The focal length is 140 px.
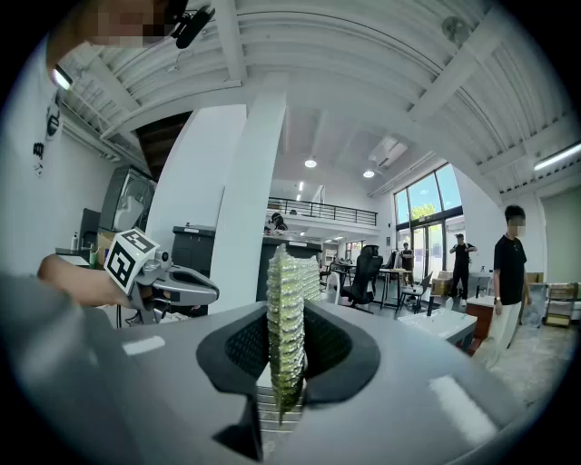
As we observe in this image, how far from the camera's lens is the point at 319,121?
3.904m

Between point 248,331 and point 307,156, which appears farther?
point 307,156

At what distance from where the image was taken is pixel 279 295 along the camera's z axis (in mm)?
76

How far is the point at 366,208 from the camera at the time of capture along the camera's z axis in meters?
6.244

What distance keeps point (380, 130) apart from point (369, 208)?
3682 millimetres

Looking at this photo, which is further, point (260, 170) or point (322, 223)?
point (322, 223)

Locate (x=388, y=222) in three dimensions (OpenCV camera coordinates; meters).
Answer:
(4.476, -0.458, 5.450)

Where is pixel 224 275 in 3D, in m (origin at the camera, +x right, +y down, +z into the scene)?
(-0.325, 0.214, 0.617)

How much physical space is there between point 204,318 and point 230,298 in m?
0.665

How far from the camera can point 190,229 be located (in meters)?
0.878

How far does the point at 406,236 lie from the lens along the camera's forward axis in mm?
4558

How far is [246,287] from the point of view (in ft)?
2.181

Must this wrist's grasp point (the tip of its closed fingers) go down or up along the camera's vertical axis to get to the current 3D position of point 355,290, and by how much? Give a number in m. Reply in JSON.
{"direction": "down", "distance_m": 0.750}

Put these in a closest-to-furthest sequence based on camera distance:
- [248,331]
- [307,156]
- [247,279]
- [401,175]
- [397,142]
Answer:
[248,331] < [247,279] < [397,142] < [401,175] < [307,156]

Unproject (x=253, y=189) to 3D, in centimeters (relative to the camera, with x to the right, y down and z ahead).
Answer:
(-20.0, -23.0, 70.3)

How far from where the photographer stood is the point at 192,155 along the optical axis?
1034 mm

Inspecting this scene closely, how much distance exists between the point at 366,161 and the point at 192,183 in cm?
633.5

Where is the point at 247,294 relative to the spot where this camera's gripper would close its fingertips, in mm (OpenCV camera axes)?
(-225, 281, 566)

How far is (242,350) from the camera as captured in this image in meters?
0.061

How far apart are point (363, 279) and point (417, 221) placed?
449.0 centimetres

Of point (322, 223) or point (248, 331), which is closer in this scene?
point (248, 331)

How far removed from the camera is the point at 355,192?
20.402 ft

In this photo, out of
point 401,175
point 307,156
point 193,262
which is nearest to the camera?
point 193,262

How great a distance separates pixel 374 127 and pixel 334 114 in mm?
1414

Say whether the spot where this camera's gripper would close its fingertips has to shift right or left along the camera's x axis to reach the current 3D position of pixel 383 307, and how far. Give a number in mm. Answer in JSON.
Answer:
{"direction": "right", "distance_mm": 1782}

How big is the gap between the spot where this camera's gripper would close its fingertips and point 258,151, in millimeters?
842

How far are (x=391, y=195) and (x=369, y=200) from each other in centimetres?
118.5
